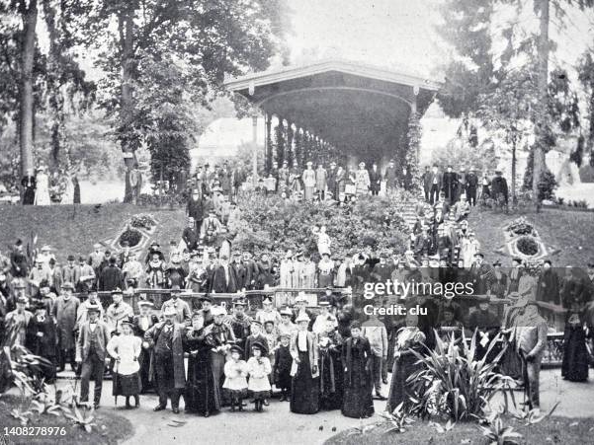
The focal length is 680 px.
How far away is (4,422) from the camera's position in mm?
7995

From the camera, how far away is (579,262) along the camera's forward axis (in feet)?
49.3

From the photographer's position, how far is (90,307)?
30.7ft

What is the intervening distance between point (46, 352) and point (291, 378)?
3719 mm

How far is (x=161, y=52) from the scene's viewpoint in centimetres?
1551

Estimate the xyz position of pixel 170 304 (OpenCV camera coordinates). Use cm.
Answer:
(-185, 120, 995)

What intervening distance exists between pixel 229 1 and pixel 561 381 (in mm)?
9854

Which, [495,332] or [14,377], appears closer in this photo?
[14,377]

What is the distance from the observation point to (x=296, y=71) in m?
18.5

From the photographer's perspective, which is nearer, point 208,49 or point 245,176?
point 208,49

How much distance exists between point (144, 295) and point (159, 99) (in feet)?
23.1

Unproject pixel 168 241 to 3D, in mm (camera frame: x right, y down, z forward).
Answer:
(-3411, 499, 18049)

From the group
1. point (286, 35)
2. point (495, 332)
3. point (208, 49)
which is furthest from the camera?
point (208, 49)

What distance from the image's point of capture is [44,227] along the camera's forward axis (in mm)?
19427

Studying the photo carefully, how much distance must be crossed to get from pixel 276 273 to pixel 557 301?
18.1 feet

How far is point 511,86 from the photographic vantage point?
60.7 feet

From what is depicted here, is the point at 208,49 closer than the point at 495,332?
No

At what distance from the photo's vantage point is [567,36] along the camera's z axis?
44.0 feet

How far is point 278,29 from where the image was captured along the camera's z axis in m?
13.6

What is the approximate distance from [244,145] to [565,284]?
28394mm

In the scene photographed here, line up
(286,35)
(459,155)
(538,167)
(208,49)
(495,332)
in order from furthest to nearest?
1. (459,155)
2. (538,167)
3. (208,49)
4. (286,35)
5. (495,332)

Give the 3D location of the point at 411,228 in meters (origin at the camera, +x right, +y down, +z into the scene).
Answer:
(2.72, 0.14, 16.12)

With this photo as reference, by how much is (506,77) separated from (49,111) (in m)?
14.7
